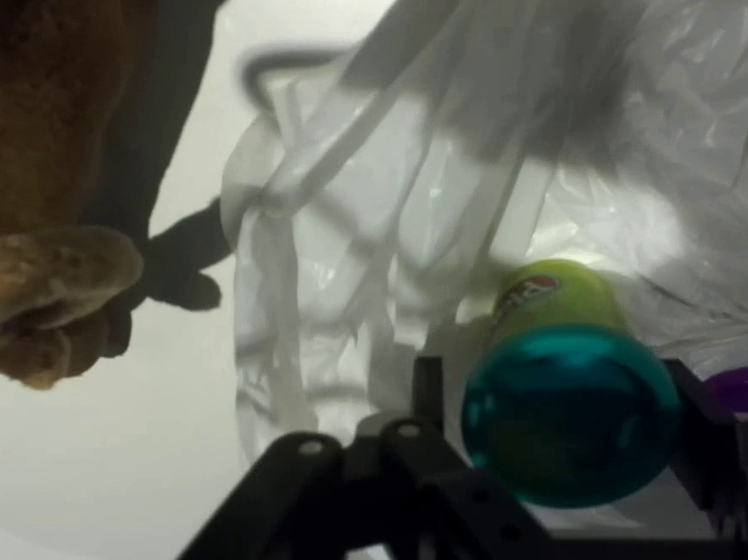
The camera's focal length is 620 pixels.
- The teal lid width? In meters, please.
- 0.048 meters
